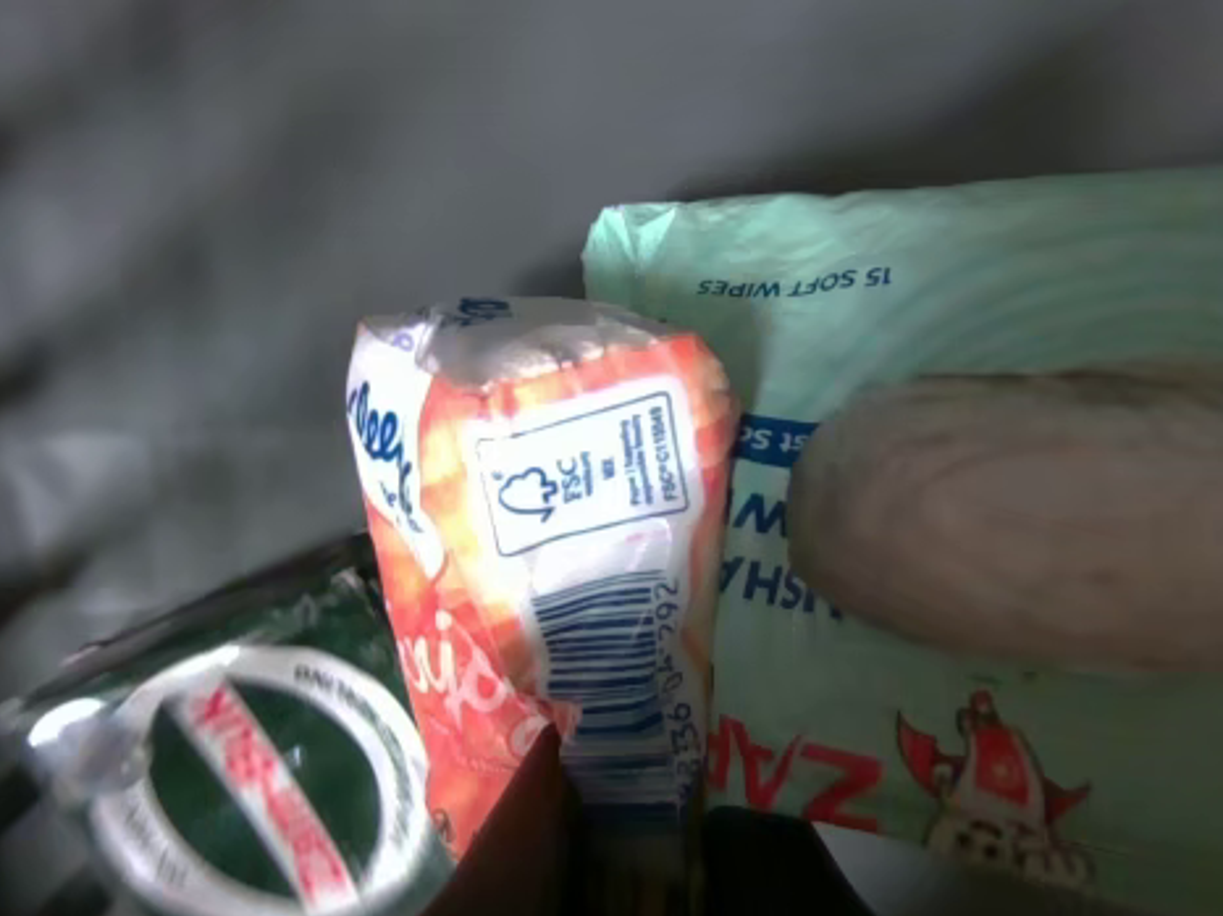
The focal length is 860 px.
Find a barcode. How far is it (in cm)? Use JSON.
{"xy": [591, 615], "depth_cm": 8.1}
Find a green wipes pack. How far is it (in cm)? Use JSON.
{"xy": [219, 736], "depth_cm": 14.6}
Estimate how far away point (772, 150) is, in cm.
15.3
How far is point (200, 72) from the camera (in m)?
0.139
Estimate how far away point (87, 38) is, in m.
0.134
